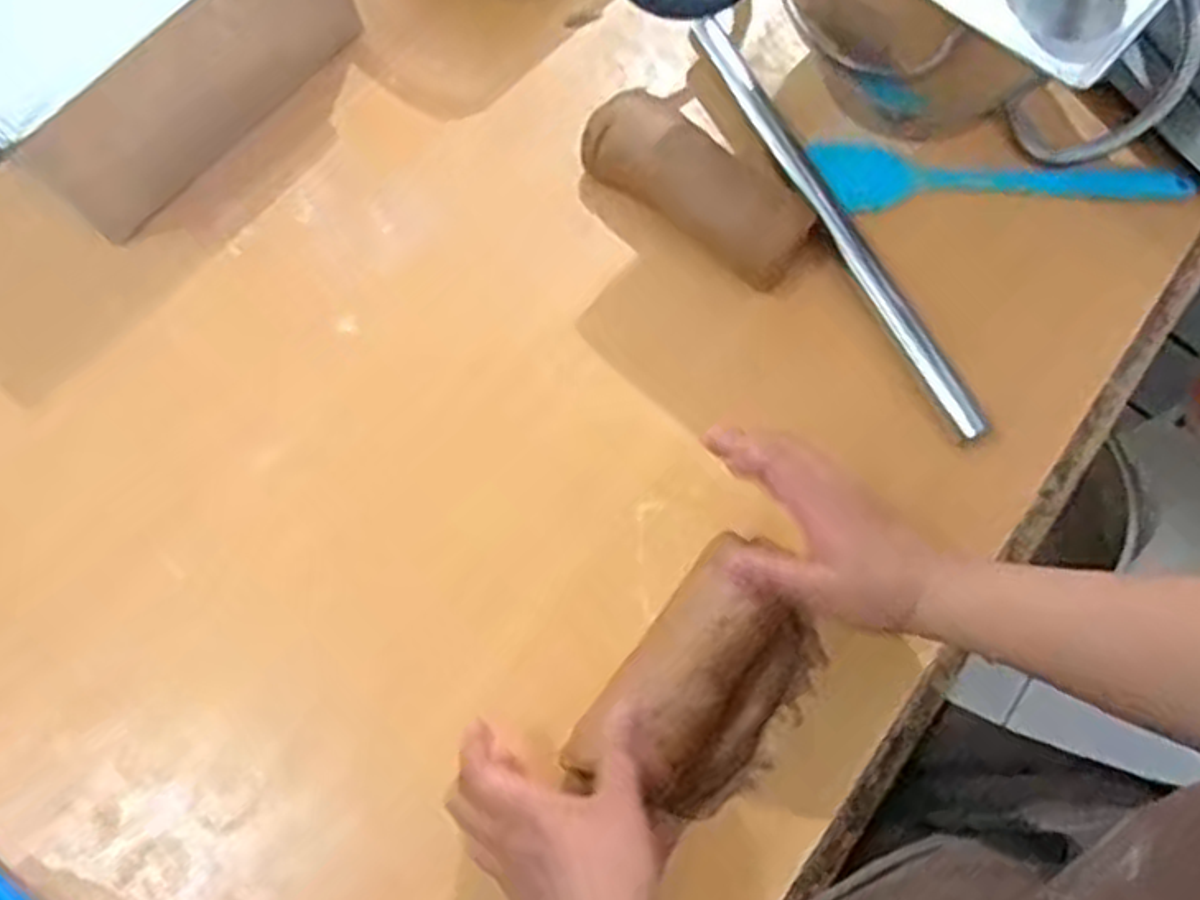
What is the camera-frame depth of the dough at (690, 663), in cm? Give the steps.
Edges: (746, 544), (570, 784)
Actual size across the line of sight ≈ 16.2 cm
Apparent size = √((746 − 570)² + (784 − 544)²) = 298 px
Focal length ≈ 1050 px
Depth = focal length × actual size / apparent size = 1050 × 16.2 / 298 = 57.1 cm
